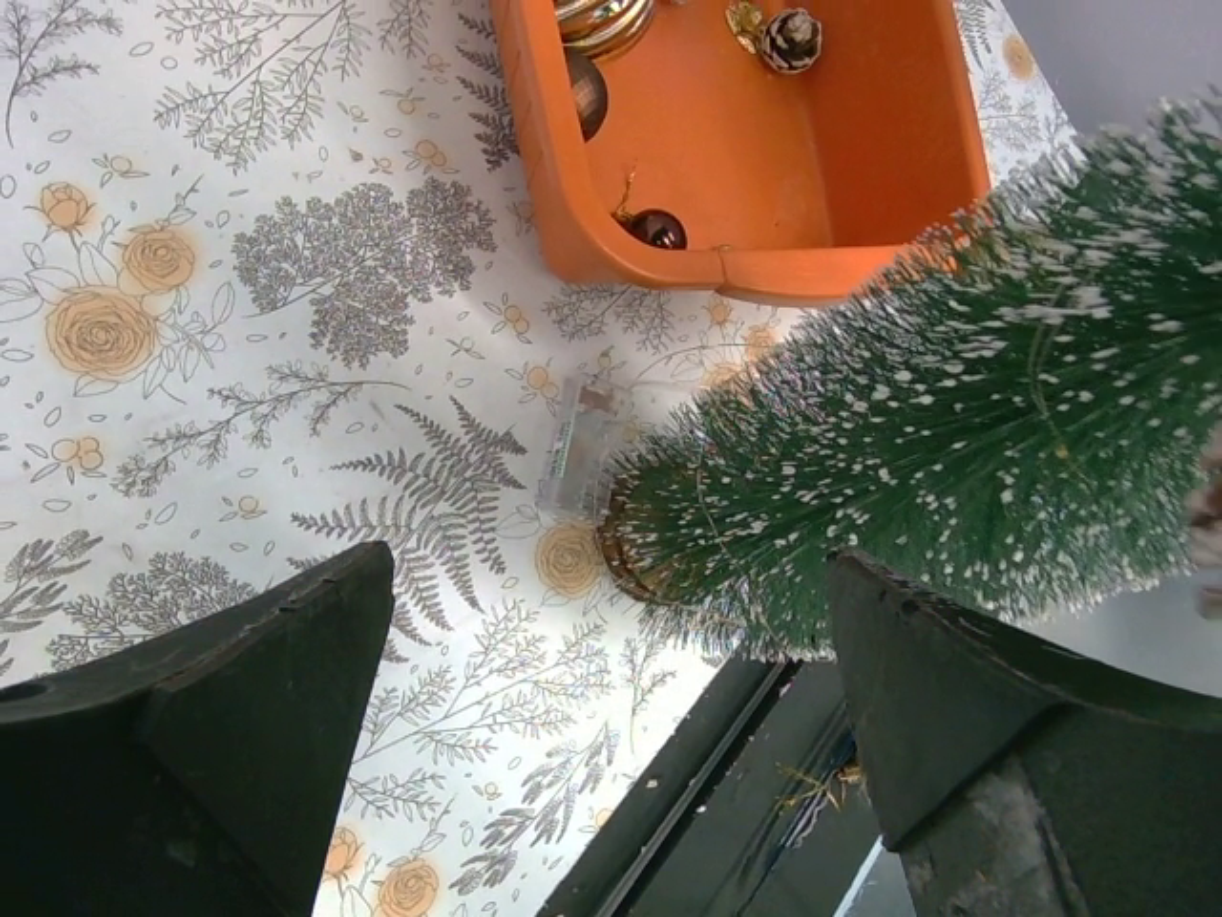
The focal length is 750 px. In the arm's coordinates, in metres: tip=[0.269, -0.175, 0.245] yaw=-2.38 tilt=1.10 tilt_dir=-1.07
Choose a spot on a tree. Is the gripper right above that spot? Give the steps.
Tree: at (990, 425)
Spot straight below the gripper: (385, 579)
Offset right in the picture ≈ 0.081 m
Offset up in the picture ≈ 0.032 m
Picture right, in the arm's axes = (cos(yaw), sin(yaw)) = (cos(-2.38), sin(-2.38)) = (-0.724, -0.690)
Picture up, in the arm's axes = (-sin(yaw), cos(yaw)) = (0.690, -0.724)
Move = offset right * picture right + offset up * picture up = 0.081 * (-0.724, -0.690) + 0.032 * (0.690, -0.724) = (-0.037, -0.079) m
New position = tip + move = (0.269, -0.175) + (-0.037, -0.079) = (0.232, -0.254) m
Distance to move = sqrt((-0.037)^2 + (-0.079)^2) = 0.087 m
Lined up (within 0.02 m)? 0.087 >= 0.02, so no
